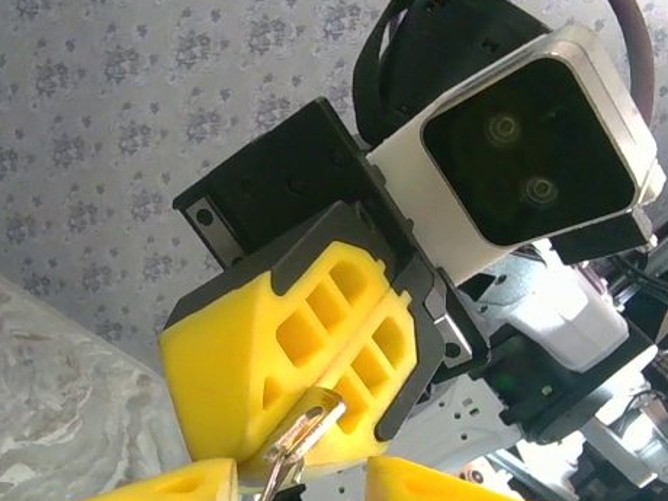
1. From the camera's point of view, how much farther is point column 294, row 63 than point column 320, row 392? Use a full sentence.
Relative to the camera, point column 294, row 63 is deeper than point column 320, row 392 by 55.3 centimeters.
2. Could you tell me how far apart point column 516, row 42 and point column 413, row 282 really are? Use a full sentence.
The Euclidean distance from point column 516, row 42 to point column 413, row 282 measures 10.2 centimeters.
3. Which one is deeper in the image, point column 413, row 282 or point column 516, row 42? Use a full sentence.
Depth comparison of point column 516, row 42 and point column 413, row 282: the farther is point column 516, row 42.
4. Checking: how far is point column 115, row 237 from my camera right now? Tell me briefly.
The depth of point column 115, row 237 is 73.9 centimeters.
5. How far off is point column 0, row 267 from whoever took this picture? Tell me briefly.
Point column 0, row 267 sits 74.4 centimeters from the camera.
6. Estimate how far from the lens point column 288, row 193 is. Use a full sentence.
The z-distance from the camera to point column 288, row 193 is 17.1 centimeters.
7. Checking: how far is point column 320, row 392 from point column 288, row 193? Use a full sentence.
Going straight from point column 320, row 392 to point column 288, row 193 covers 7.0 centimeters.
